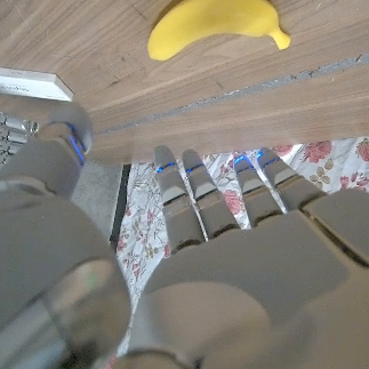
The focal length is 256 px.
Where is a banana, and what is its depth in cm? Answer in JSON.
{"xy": [214, 22], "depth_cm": 24.7}
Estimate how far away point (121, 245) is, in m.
0.954
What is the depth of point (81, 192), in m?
0.970
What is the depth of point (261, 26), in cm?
25.0
